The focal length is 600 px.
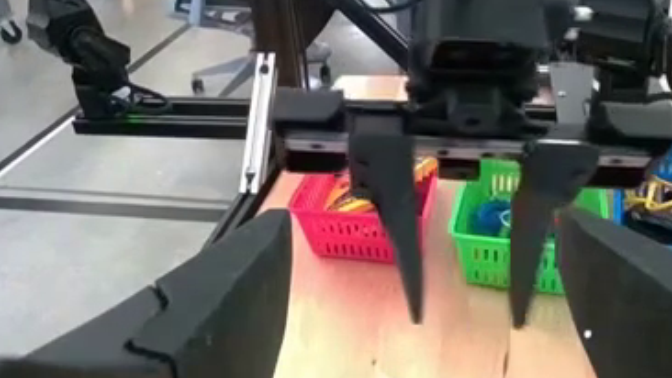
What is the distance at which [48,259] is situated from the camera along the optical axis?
6.279ft

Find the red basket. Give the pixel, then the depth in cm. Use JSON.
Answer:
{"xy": [338, 215], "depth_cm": 48.2}

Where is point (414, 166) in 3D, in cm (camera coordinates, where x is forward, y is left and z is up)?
(25.7, -3.4, 1.0)

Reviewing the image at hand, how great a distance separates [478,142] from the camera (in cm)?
27.0

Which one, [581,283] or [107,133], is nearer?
[581,283]

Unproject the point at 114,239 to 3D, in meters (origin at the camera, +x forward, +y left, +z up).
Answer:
(1.958, 0.696, -0.154)

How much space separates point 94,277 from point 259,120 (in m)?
1.38

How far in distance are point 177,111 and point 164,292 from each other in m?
0.71

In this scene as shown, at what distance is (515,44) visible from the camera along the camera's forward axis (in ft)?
0.73

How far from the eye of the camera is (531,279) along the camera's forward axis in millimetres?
244

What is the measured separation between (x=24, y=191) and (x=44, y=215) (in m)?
0.22

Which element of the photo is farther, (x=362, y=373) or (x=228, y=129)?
(x=228, y=129)

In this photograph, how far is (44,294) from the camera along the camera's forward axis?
5.821 feet

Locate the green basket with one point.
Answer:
(498,228)

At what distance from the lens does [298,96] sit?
0.883 feet

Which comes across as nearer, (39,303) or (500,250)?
(500,250)

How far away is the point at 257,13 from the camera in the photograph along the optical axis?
24.14 inches

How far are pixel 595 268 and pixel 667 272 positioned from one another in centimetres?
1.4

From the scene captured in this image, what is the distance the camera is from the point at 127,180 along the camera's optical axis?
7.408 feet
